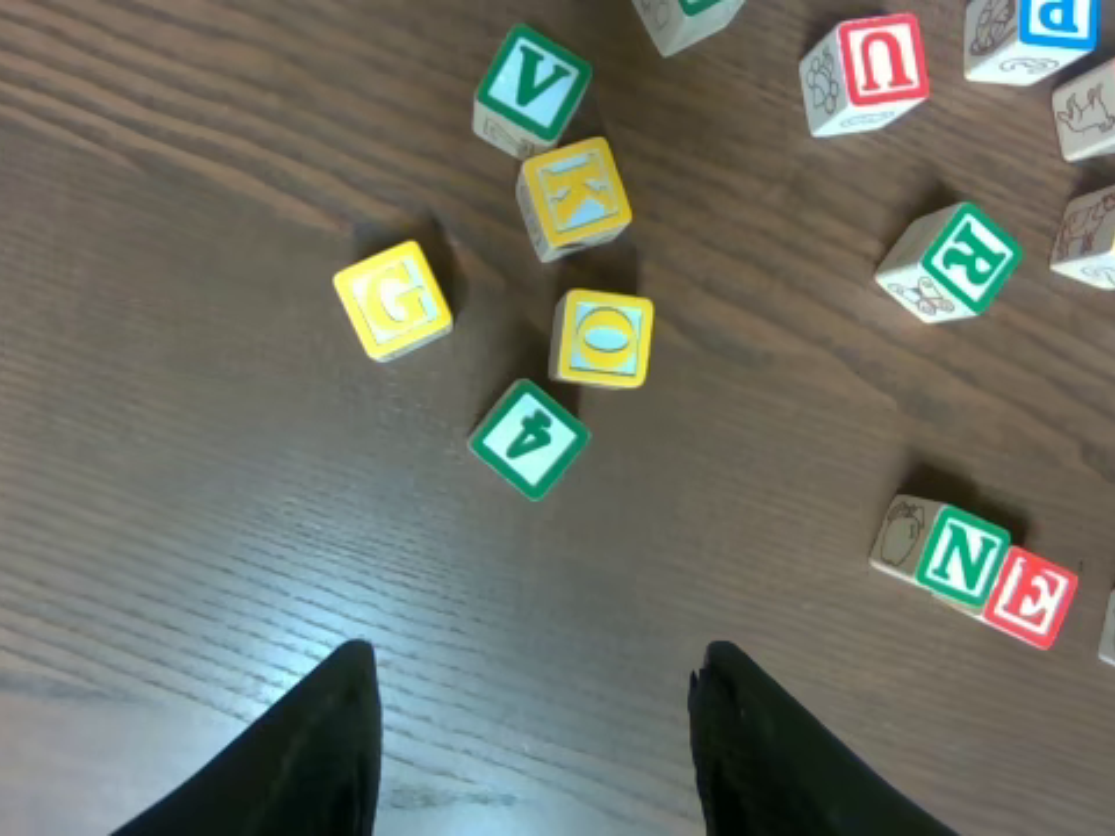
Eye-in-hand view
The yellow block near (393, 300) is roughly 3.0 cm across.
